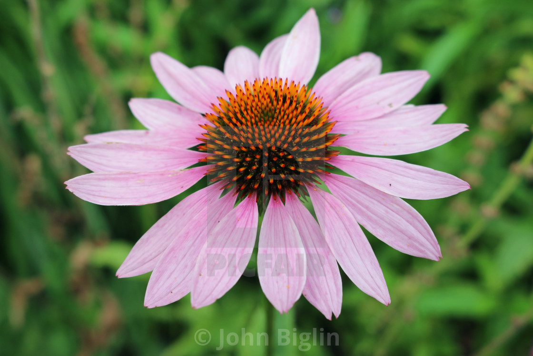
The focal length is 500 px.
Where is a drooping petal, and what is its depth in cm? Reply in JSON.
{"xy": [133, 186], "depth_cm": 11.9}
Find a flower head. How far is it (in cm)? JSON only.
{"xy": [274, 172], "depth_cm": 12.3}
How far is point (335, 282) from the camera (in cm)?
11.1
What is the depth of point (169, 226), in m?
0.119
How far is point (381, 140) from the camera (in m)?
0.125
